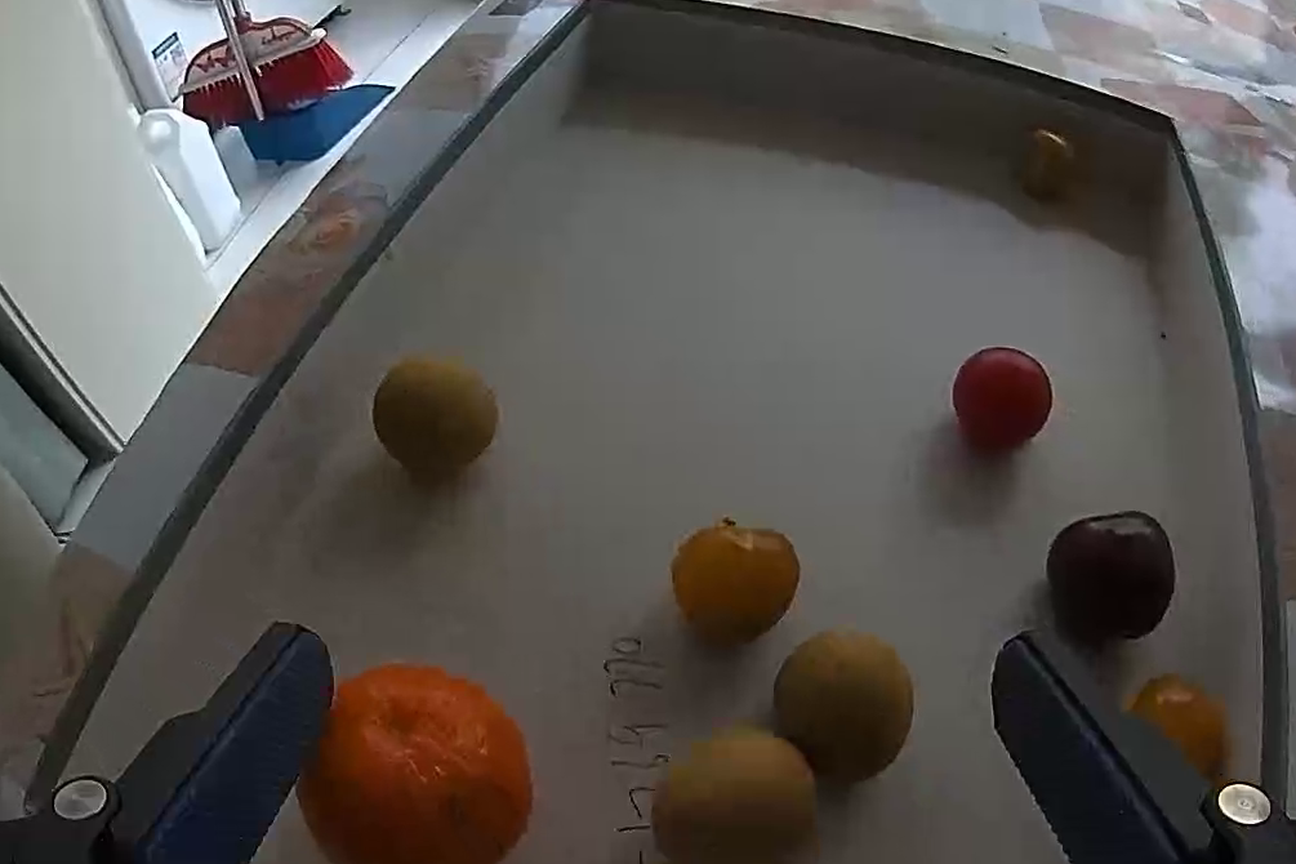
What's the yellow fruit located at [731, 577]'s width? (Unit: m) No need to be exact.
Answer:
Approximately 0.02 m.
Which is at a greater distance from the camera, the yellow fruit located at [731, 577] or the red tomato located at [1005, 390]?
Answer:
The red tomato.
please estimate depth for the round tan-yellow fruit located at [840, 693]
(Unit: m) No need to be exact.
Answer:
Approximately 0.12 m.
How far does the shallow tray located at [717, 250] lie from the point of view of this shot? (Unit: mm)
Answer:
Approximately 213 mm.
